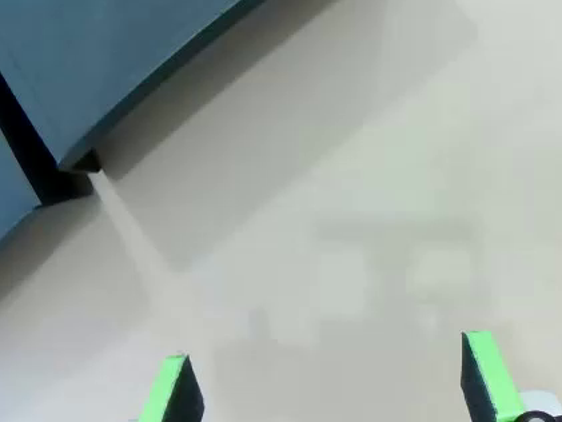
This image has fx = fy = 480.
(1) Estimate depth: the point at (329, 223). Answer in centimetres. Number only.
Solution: 24.8
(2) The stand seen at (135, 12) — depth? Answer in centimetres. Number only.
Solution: 21.4
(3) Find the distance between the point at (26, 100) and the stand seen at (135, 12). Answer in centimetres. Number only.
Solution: 7.1
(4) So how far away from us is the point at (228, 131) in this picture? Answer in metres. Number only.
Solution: 0.267
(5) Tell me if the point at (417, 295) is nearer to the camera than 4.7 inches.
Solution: no
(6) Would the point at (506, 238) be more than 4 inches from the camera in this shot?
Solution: yes
